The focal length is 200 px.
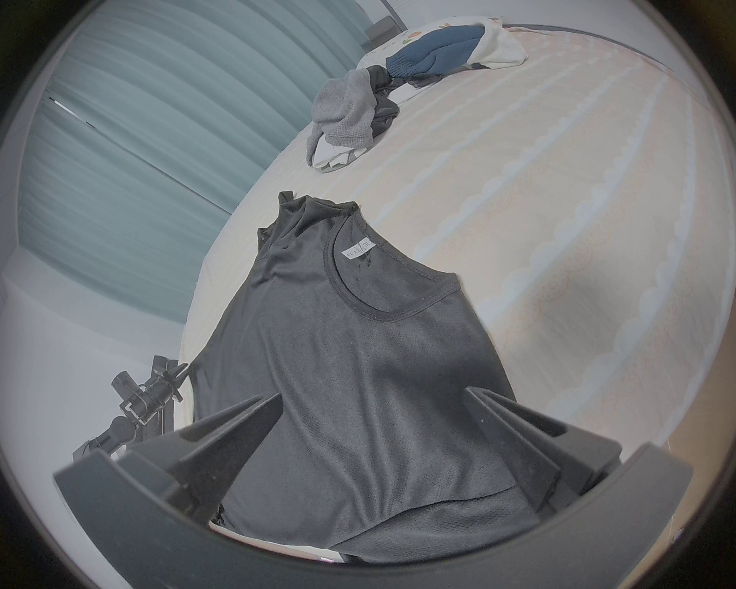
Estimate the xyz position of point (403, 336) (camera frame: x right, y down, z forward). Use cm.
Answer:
(2.8, 3.1, 14.7)

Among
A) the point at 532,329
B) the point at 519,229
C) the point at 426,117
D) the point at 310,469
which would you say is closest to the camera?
the point at 532,329

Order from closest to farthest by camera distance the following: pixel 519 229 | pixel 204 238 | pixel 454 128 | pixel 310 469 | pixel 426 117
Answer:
1. pixel 519 229
2. pixel 310 469
3. pixel 454 128
4. pixel 426 117
5. pixel 204 238

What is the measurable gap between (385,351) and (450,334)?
0.051 metres

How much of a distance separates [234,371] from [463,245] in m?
0.371

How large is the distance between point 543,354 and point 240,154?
1668 millimetres

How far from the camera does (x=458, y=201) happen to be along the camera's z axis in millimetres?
163

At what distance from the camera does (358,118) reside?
26.0cm

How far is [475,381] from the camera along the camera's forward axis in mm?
106

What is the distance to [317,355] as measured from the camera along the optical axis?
19.0 cm

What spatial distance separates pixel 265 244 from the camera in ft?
1.209

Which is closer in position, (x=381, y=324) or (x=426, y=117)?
(x=381, y=324)

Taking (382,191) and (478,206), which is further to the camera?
(382,191)

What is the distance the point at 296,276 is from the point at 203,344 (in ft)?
1.533

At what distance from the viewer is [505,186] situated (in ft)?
0.456

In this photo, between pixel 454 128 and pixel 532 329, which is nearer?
pixel 532 329

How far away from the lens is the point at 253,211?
631 millimetres

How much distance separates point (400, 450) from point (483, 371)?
7.7 cm

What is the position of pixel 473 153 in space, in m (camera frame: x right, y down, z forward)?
(0.115, -0.151, 0.170)

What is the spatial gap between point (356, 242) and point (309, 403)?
17.3 centimetres

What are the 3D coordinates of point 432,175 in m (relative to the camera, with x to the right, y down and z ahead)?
(0.072, -0.131, 0.192)

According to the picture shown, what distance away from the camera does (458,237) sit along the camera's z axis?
0.152m

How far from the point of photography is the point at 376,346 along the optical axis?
157 mm
